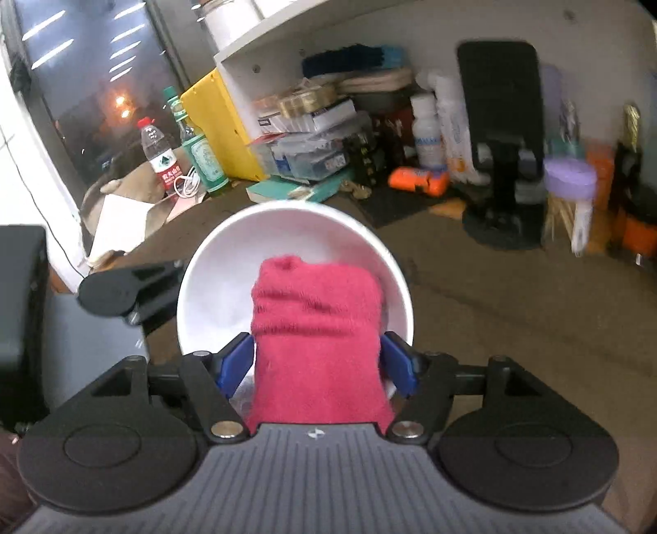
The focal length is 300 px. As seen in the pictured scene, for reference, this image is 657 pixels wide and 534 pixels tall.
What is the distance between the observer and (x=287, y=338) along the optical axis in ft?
0.411

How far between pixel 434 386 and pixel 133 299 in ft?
0.585

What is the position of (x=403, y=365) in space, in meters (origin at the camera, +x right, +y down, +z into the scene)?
(0.032, 0.035, 0.106)

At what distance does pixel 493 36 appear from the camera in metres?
0.224

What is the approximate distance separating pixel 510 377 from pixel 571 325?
0.136 metres

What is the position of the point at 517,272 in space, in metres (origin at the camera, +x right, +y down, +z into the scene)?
(0.156, 0.002, 0.201)

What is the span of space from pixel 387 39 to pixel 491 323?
1.284 ft

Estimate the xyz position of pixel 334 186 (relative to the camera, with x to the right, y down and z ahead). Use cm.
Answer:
(2.4, -10.8, 38.7)

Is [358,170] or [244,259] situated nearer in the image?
[244,259]

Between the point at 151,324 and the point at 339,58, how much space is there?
41.1 centimetres

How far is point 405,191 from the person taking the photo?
32.2 centimetres

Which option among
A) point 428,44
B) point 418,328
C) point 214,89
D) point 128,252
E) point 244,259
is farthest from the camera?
point 128,252

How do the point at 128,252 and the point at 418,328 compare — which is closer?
the point at 418,328

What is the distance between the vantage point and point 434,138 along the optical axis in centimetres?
32.0

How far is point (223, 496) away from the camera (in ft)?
0.123

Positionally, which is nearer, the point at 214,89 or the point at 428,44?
the point at 428,44

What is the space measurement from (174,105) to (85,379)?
52.4cm

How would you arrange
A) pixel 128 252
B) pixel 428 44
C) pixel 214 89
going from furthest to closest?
pixel 128 252, pixel 214 89, pixel 428 44

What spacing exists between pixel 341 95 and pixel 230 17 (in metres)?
0.206

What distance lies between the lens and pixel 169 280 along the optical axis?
19.9cm

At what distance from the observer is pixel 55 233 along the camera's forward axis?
0.640 metres

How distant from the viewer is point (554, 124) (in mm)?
187

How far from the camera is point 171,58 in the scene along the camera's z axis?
30.33 inches
